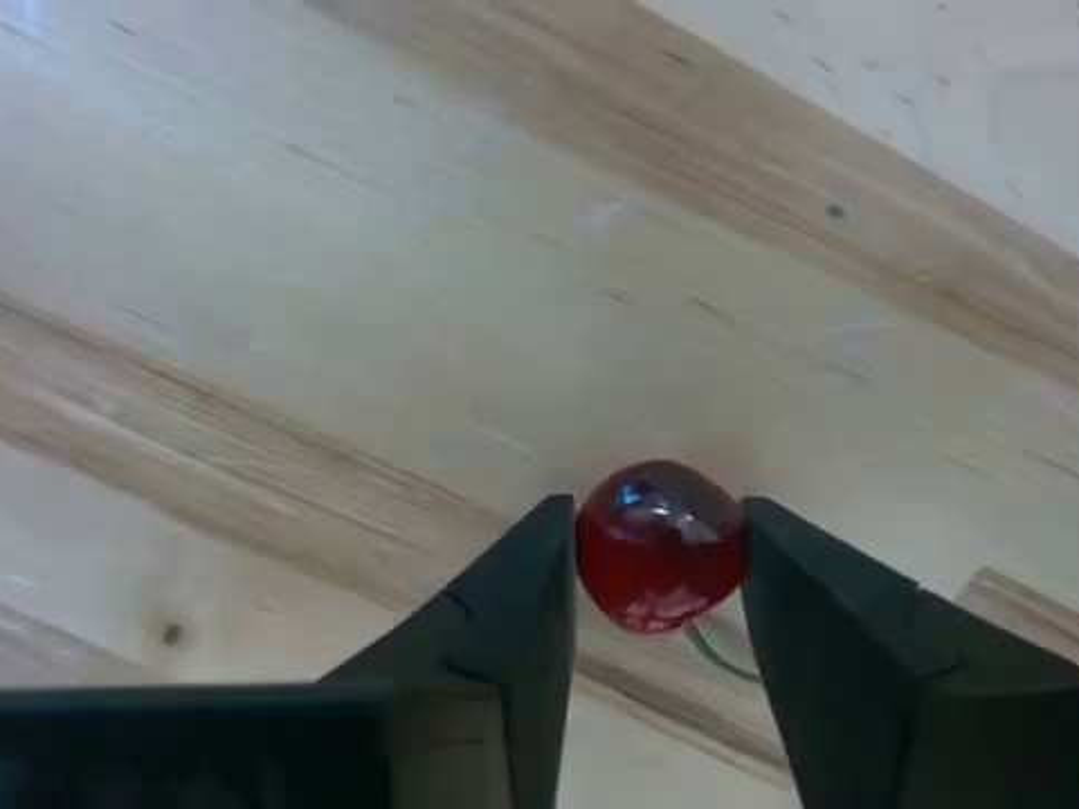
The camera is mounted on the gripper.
The estimated width of the small round red fruit at <657, 547> is 24 millimetres.
